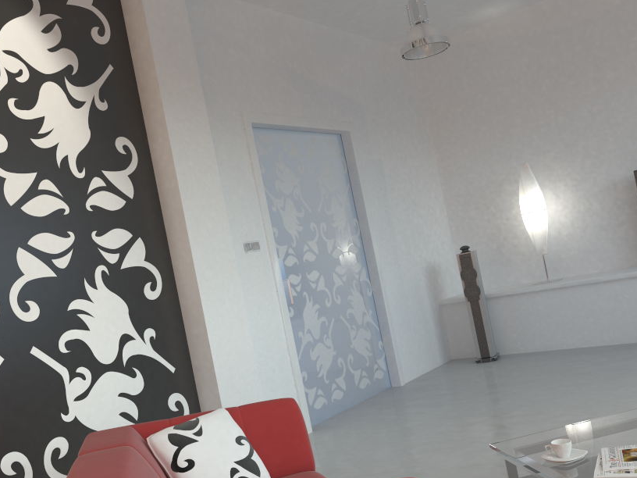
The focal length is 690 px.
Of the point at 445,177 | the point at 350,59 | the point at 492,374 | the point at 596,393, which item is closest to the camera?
the point at 596,393

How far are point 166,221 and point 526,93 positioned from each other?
14.9 ft

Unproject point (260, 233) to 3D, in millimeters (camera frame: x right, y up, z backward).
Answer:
(-449, 44, -5333)

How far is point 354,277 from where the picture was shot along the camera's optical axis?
6.42 m

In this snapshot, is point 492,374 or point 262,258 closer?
point 262,258

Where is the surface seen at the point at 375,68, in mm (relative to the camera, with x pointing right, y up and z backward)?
(590, 1782, -7314)

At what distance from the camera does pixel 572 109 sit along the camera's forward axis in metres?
7.17

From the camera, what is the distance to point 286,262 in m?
5.66

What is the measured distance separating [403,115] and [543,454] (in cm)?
533

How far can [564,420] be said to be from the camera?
4330 millimetres

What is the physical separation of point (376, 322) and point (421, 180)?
6.24ft

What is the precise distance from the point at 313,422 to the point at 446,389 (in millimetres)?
1240

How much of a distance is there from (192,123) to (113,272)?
1.17 metres

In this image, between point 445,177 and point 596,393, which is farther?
point 445,177

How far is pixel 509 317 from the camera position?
710 centimetres

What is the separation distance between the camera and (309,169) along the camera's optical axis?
6176mm

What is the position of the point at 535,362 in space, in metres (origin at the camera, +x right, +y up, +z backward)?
(2.01, -1.14, -6.43)

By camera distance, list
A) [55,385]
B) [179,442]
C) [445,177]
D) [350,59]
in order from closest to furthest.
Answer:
[179,442] → [55,385] → [350,59] → [445,177]

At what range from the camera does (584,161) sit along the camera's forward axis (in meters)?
7.15

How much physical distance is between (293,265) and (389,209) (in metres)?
1.66

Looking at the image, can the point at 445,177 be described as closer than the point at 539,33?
No

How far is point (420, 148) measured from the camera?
25.7ft

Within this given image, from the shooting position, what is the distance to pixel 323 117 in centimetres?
635
